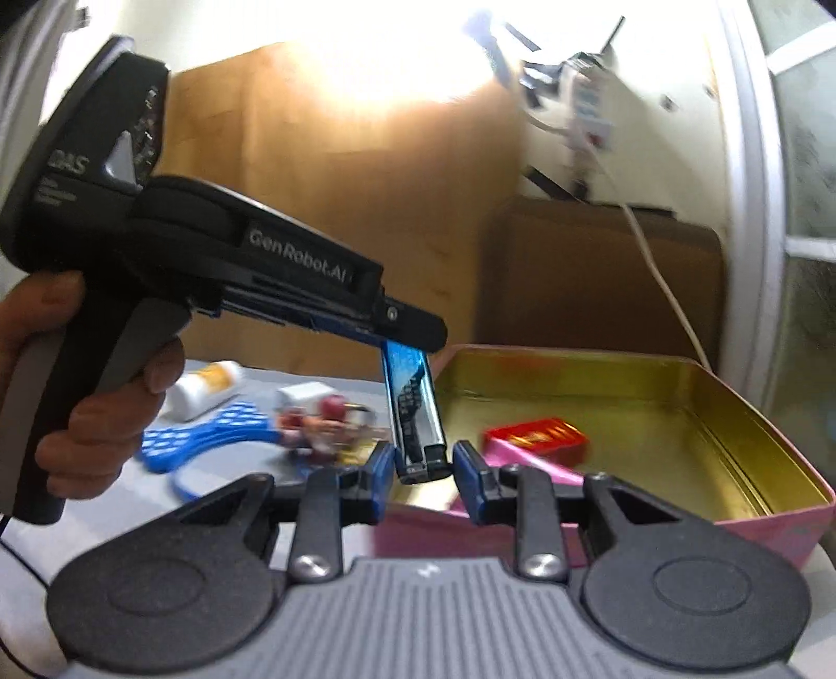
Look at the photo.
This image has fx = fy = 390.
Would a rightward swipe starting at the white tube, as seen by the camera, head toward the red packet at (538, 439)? yes
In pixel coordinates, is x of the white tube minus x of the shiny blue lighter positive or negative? negative
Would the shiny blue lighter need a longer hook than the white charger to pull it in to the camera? no
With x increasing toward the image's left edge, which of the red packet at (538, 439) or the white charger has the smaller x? the red packet
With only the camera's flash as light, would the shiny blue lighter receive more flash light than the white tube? yes
